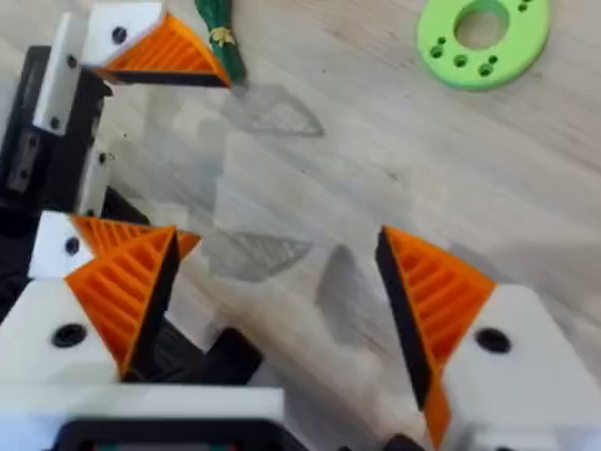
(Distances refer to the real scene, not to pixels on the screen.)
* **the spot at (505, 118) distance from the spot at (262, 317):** 26 cm
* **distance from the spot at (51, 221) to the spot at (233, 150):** 20 cm
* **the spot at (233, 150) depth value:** 43 cm
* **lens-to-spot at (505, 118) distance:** 36 cm
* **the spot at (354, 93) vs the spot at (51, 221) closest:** the spot at (51, 221)
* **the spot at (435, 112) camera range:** 37 cm
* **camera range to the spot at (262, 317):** 42 cm
